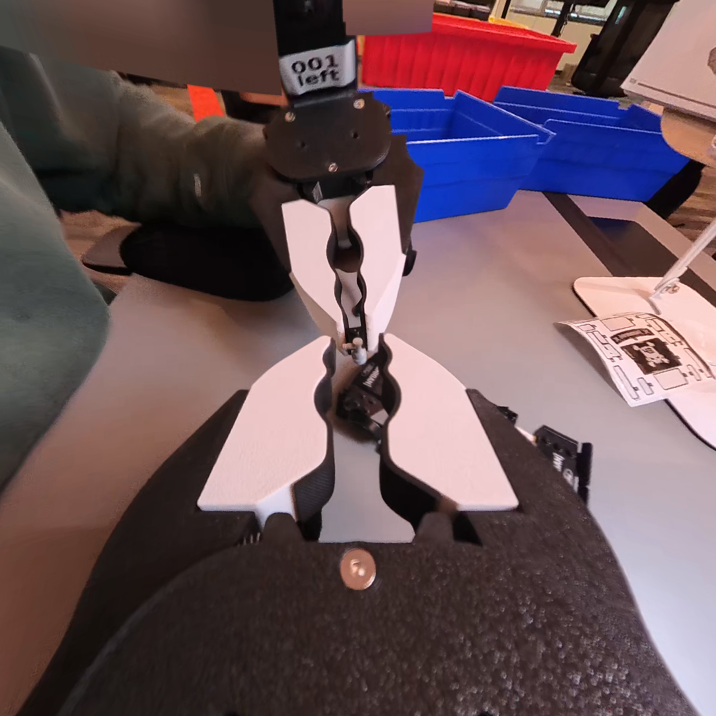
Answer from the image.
The z-distance from the camera to the point at (x=226, y=224) is 30 centimetres.
Of the point at (x=567, y=113) and the point at (x=467, y=329), the one farther from the camera is the point at (x=567, y=113).
Given the point at (x=627, y=198) and the point at (x=567, y=58), the farther one from the lens is the point at (x=567, y=58).
The distance between the lens and the point at (x=98, y=441) is 20 centimetres.
Relative to the camera, the point at (x=571, y=172) sits at a depth of 51 centimetres.
Measured in 3D, the distance from the point at (x=567, y=58) to the point at (x=571, y=172) is 511 centimetres.
Straight-line distance, the point at (x=226, y=224) to the point at (x=467, y=329): 26 centimetres.
